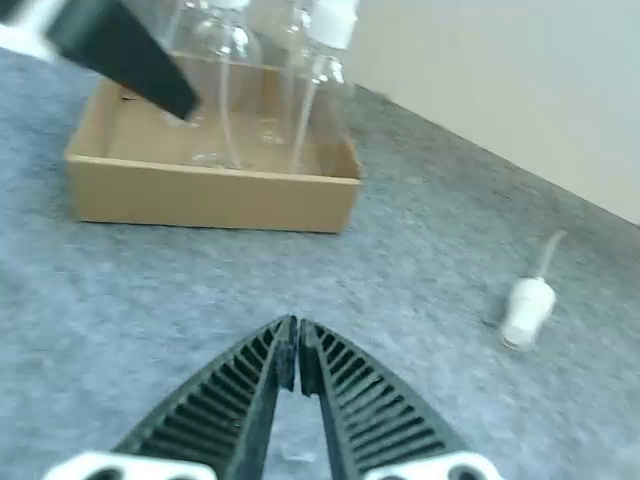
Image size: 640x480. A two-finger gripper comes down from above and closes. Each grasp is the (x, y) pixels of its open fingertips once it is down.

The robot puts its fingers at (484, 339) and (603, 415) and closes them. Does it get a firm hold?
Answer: No

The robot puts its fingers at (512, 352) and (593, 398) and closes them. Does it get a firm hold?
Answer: No

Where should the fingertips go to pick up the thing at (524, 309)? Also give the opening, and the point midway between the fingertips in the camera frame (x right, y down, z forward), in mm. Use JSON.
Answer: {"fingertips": [[485, 297], [558, 338]], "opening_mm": 44, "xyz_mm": [109, 44, 259]}

